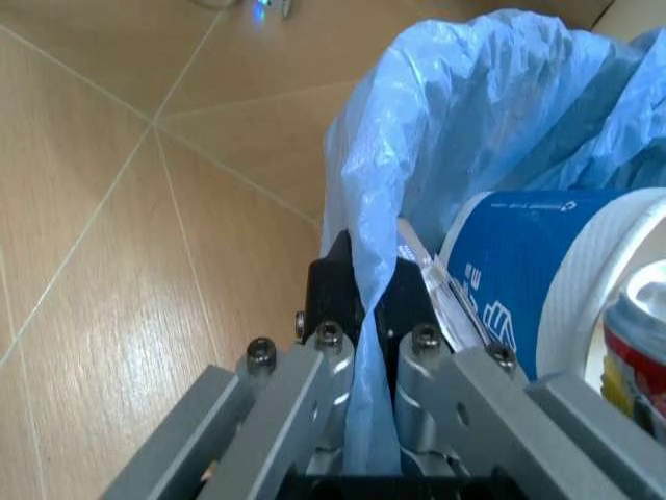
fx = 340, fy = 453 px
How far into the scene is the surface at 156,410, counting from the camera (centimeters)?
29.7
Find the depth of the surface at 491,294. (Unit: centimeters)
14.7
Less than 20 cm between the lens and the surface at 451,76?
yes
